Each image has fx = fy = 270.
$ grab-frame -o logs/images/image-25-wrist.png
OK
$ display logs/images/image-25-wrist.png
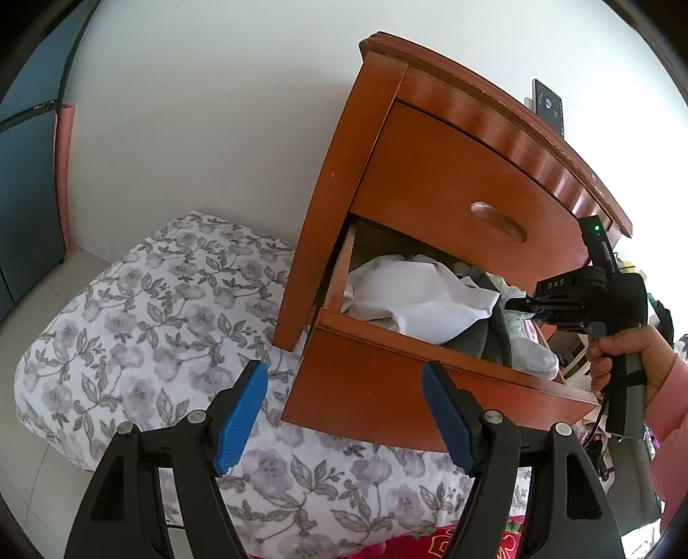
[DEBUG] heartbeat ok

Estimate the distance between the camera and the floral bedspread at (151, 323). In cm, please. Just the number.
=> 38.1
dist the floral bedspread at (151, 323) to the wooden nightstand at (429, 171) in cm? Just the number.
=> 49.8
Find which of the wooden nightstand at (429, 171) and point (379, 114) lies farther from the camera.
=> wooden nightstand at (429, 171)
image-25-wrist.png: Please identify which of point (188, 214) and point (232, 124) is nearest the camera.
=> point (232, 124)
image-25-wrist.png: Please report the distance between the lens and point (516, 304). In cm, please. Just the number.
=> 25.8
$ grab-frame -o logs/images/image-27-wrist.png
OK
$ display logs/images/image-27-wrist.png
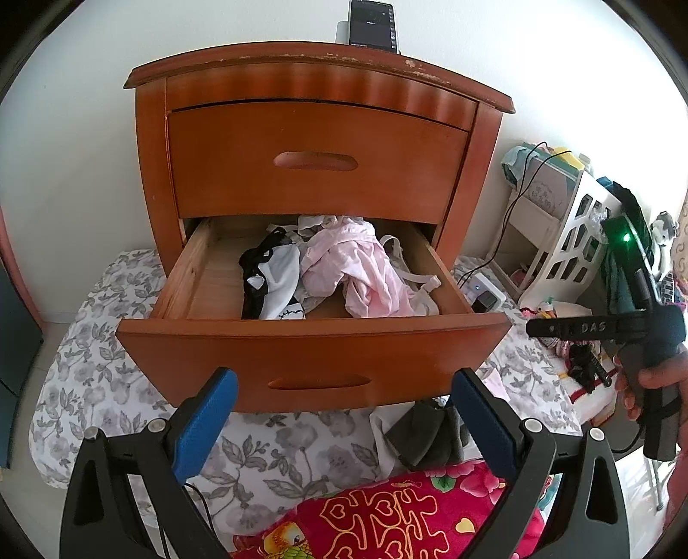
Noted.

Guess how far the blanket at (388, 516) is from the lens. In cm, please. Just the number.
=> 18.8
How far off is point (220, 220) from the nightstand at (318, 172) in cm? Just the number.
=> 23.2
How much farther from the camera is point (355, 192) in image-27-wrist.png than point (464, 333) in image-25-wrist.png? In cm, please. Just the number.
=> 6.7
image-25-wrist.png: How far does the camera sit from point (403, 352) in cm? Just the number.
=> 16.5
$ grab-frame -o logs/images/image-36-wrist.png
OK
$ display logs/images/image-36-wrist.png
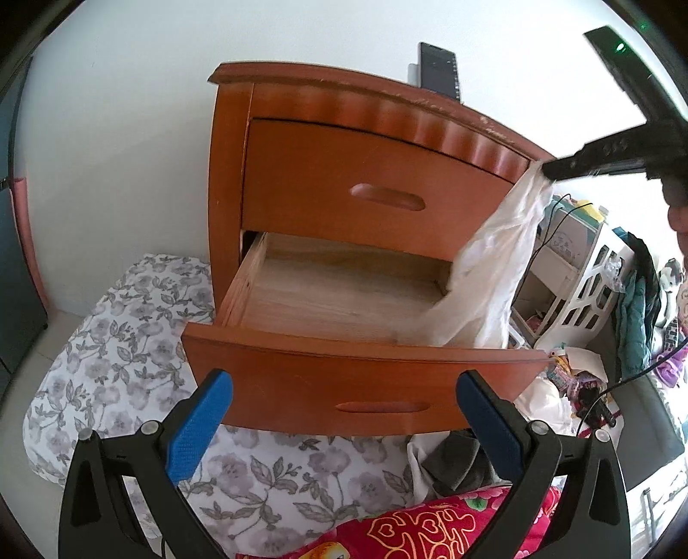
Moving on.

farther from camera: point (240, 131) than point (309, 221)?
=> No.
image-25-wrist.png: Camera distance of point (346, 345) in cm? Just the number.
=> 16.5
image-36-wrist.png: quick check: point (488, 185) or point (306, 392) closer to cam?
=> point (306, 392)
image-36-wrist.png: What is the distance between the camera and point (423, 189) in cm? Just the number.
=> 31.0
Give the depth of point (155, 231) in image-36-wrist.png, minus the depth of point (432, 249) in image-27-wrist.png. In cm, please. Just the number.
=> 29.1
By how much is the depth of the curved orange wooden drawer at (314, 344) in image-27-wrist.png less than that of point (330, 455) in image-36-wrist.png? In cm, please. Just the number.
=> 15.9
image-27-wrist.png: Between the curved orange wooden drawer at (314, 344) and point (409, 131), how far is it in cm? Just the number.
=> 26.8
